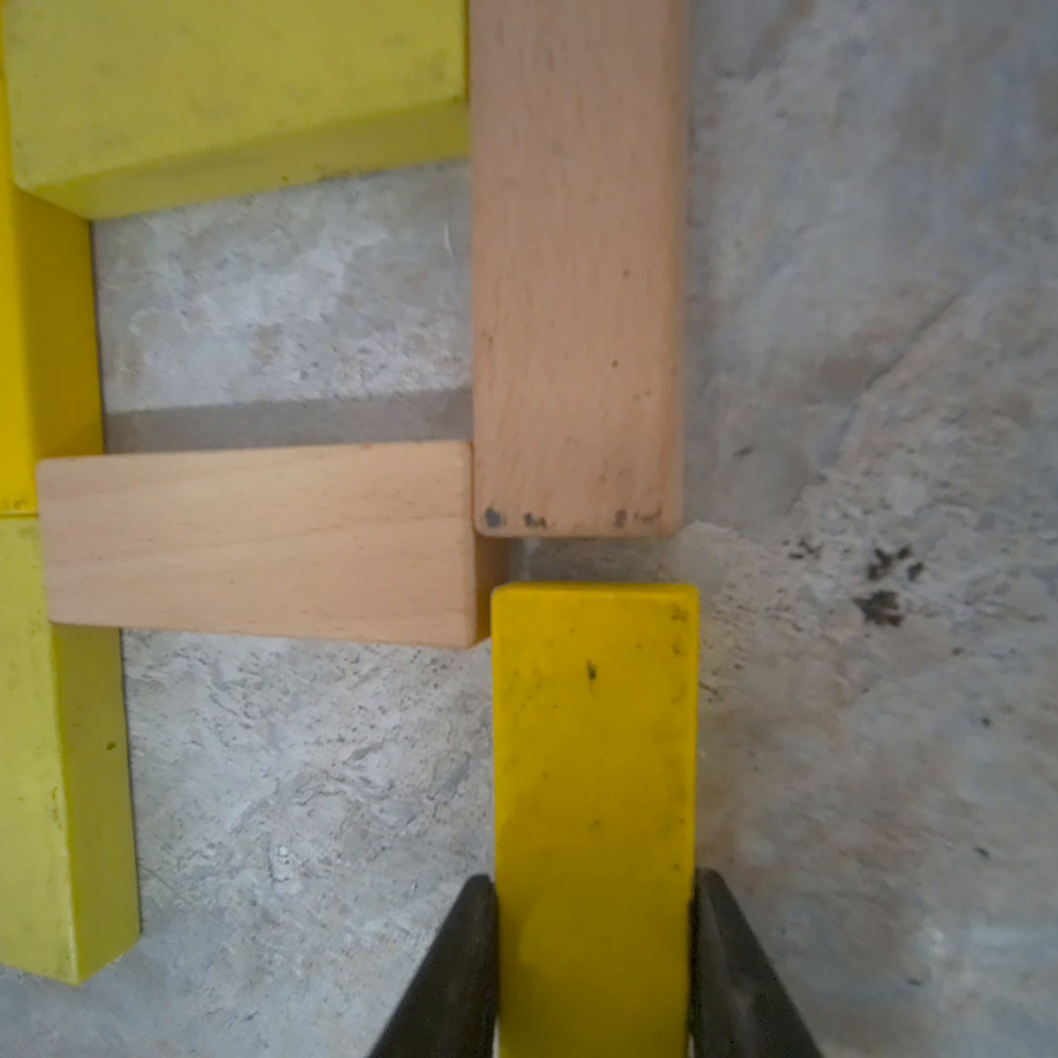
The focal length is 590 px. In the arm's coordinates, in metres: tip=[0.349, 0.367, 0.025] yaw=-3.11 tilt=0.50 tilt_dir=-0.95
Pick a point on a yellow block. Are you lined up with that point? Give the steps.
Yellow block: at (593, 733)
Going straight down, the gripper lands at: (587, 899)
Error right in the image ≈ 0.005 m
Error up in the image ≈ 0.030 m
Image right, in the arm's axes = (cos(yaw), sin(yaw)) = (cos(-3.11), sin(-3.11)) = (-1.000, -0.032)
Image up, in the arm's axes = (-sin(yaw), cos(yaw)) = (0.032, -1.000)
Move = error right × image right + error up × image up = 0.005 × (-1.000, -0.032) + 0.030 × (0.032, -1.000) = (-0.004, -0.030) m
Target = tip + move = (0.349, 0.367) + (-0.004, -0.030) = (0.345, 0.337) m
Length of the move = √((-0.004)² + (-0.030)²) = 0.030 m
Lined up (within 0.02 m)? 0.030 ≥ 0.02, so no
